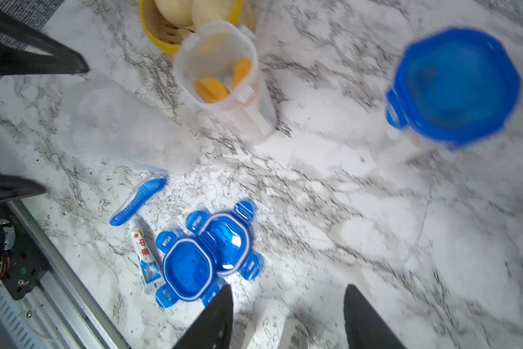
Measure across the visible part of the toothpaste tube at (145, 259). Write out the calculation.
Actual size ≈ 10.5 cm
Edges: (132, 220), (155, 290)
Size in pixels = √((155 - 132)² + (290 - 220)²) = 74 px
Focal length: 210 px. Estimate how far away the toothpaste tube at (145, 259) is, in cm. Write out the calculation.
Depth = focal length · actual size / size in pixels = 210 · 10.5 / 74 = 29.8 cm
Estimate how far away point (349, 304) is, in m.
0.09
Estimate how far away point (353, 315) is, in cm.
8.3
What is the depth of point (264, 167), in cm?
32.2
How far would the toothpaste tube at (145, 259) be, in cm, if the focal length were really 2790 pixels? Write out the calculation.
Depth = focal length · actual size / size in pixels = 2790 · 10.5 / 74 = 395.9 cm
